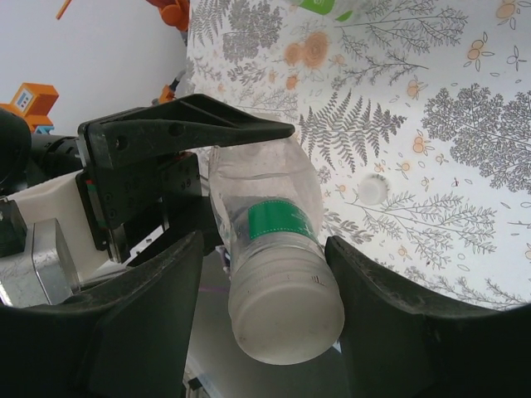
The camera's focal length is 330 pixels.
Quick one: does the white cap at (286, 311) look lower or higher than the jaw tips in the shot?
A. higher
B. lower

B.

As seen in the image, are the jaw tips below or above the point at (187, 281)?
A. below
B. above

B.

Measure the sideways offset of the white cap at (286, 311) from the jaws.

0.3 inches right

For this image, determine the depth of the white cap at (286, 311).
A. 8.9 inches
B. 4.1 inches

B.

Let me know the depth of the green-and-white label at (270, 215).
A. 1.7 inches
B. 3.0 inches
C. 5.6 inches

C.

